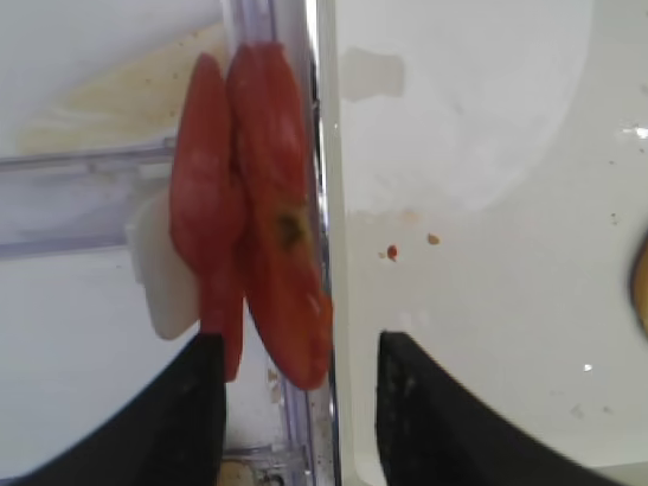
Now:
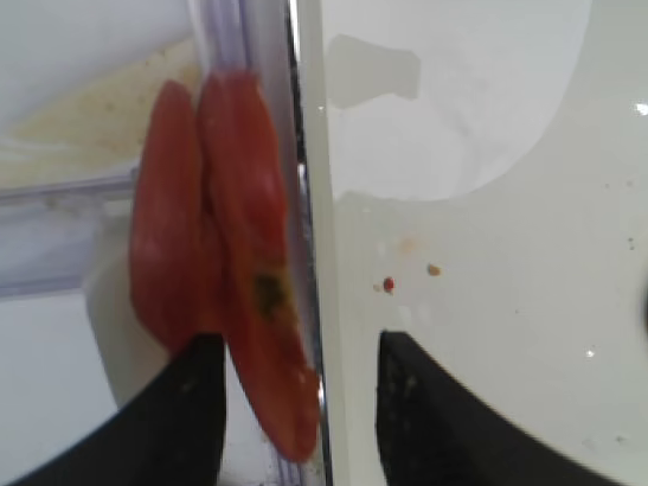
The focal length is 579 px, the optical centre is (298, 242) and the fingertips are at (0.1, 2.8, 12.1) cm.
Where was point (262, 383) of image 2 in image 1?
[280, 316]
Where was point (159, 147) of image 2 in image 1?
[197, 105]
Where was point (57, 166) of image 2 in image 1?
[97, 135]
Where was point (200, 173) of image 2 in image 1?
[229, 132]
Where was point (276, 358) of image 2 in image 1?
[294, 289]
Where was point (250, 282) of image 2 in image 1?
[272, 223]
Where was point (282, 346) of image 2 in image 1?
[300, 278]
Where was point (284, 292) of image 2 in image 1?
[303, 230]
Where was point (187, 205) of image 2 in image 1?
[220, 153]
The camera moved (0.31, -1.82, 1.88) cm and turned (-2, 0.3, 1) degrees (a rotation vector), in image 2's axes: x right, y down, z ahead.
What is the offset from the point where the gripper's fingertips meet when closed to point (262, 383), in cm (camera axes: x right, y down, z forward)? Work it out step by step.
In image 1: (280, 316)
Lens distortion: small
Without the rotation = (280, 316) rotated by (2, -0.3, -1) degrees = (278, 296)
Disparity in y = 296 - 383 = -87 px
Pixels from centre = 296 - 242 = 54 px
Depth = (focal length · move down - pixels from centre · move ahead) / disparity = (579 · (-1.82) - 54 · 1.88) / (-87) = (-1053.78 - 101.52) / (-87) = -1155.3 / (-87) = 13.3 cm
Right of the camera = (x - centre x) · depth / focal length = (262 - 298) · 13.3 / 579 = -0.8 cm
Down from the camera = (y - centre y) · depth / focal length = (383 - 242) · 13.3 / 579 = 3.2 cm
From the fingertips = (right, down, depth) - fingertips = (-0.8, 3.2, 13.3) - (0.1, 2.8, 12.1) = (-0.9, 0.4, 1.2) cm
Between the fingers? maybe
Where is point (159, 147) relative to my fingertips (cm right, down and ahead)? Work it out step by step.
In image 1: (197, 105)
Lens distortion: small
Without the rotation = (197, 105) rotated by (2, -0.3, -1) degrees = (190, 85)
Disparity in y = 85 - 147 = -62 px
Pixels from centre = 85 - 242 = -157 px
Depth = (focal length · move down - pixels from centre · move ahead) / disparity = (579 · (-1.82) - (-157) · 1.88) / (-62) = (-1053.78 - (-295.16)) / (-62) = -758.62 / (-62) = 12.2 cm
Right of the camera = (x - centre x) · depth / focal length = (159 - 298) · 12.2 / 579 = -2.9 cm
Down from the camera = (y - centre y) · depth / focal length = (147 - 242) · 12.2 / 579 = -2.0 cm
From the fingertips = (right, down, depth) - fingertips = (-2.9, -2.0, 12.2) - (0.1, 2.8, 12.1) = (-3.0, -4.8, 0.1) cm
Between the fingers? no
